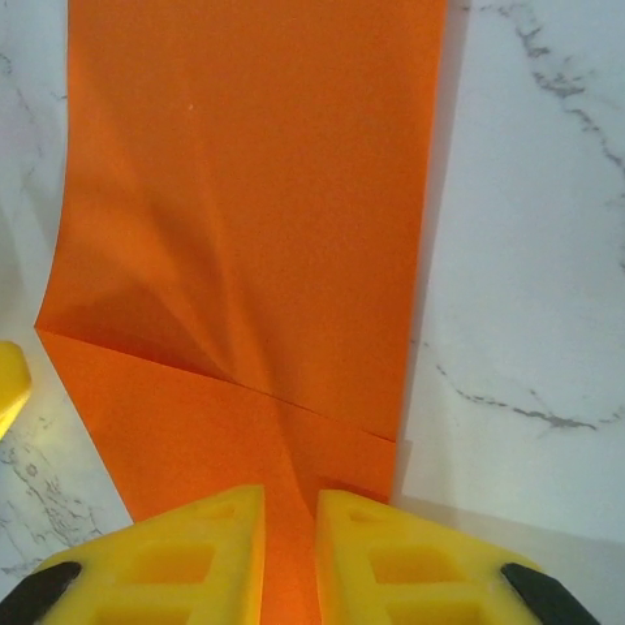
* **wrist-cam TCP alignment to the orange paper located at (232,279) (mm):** 13 left; 35 up
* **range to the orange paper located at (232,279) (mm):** 103
